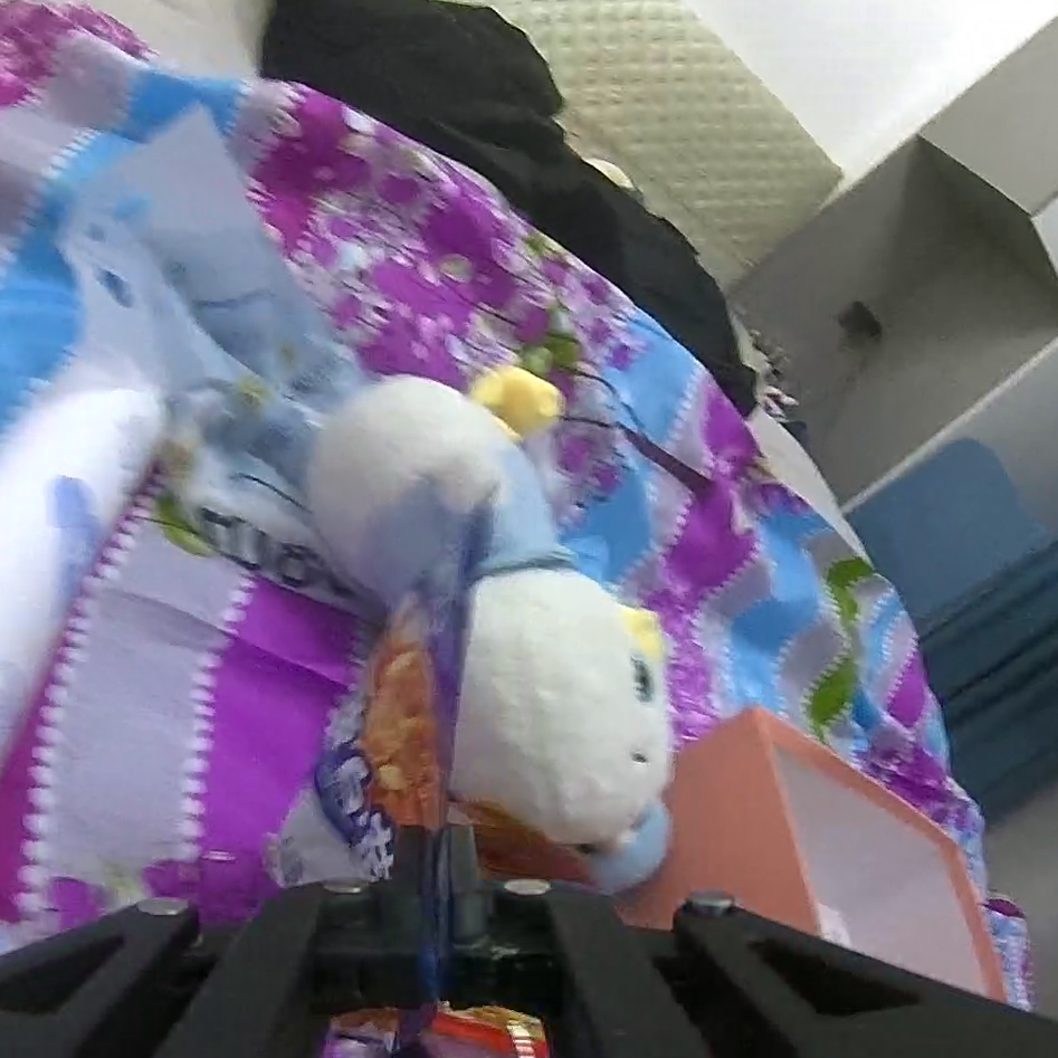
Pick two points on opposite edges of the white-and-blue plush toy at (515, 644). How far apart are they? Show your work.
Physical size: about 25.9 cm
Edge pixels: (398, 377), (623, 889)
Size in the image = sqrt((623 - 398)^2 + (889 - 377)^2) = 559 px
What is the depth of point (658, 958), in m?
0.094
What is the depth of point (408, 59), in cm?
64.0
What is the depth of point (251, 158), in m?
0.428
